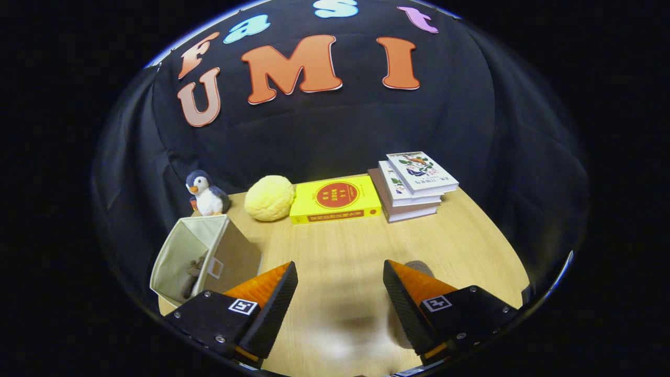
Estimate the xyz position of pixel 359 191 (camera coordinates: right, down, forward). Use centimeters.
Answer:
(6.3, -1.4, 54.7)

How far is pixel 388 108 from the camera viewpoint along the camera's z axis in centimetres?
58.1

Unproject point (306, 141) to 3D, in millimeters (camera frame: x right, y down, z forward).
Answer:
(-136, -254, 663)

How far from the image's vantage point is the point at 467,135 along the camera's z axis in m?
0.625

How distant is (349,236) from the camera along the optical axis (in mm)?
443

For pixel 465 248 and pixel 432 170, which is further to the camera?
pixel 432 170

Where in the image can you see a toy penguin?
(207,193)

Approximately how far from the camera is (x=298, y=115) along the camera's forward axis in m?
0.591

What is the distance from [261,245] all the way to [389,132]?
0.665m

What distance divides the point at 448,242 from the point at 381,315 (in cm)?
27.8

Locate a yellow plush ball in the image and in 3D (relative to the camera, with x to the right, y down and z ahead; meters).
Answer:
[270,198], at (-0.198, 0.010, 0.465)

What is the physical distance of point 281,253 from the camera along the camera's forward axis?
405 mm

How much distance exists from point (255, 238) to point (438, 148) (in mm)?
861

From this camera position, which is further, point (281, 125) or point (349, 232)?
point (281, 125)

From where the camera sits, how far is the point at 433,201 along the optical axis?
46.0 centimetres

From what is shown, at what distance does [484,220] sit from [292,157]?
79.5cm

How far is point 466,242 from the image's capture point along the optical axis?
14.25 inches

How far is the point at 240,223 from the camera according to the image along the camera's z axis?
0.512 meters

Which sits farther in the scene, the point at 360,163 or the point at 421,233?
the point at 360,163

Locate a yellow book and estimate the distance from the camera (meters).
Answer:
(335, 199), 0.524 meters
